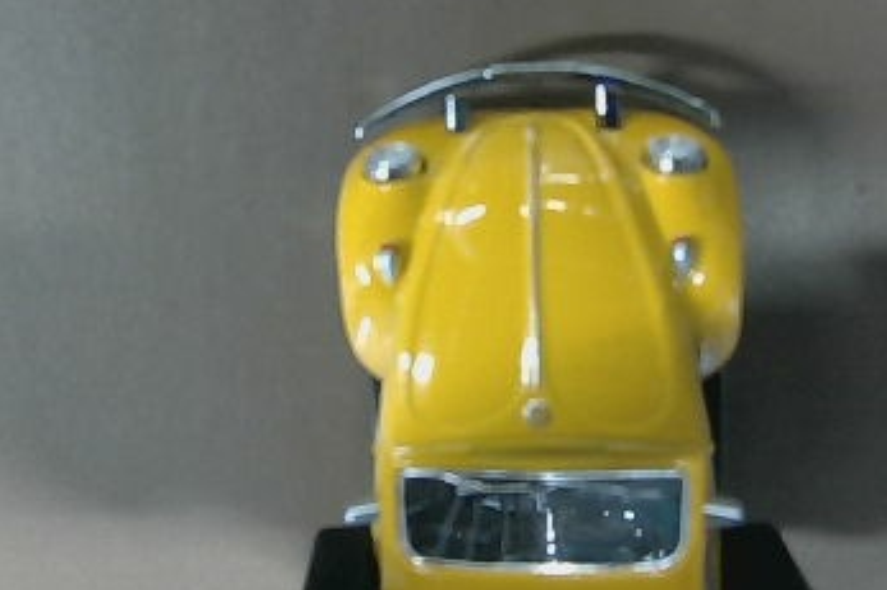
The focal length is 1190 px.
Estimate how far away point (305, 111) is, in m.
0.160
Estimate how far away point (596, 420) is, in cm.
12.5
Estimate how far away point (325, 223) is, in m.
0.163
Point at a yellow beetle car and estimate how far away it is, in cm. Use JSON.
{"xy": [538, 231], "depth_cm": 12.9}
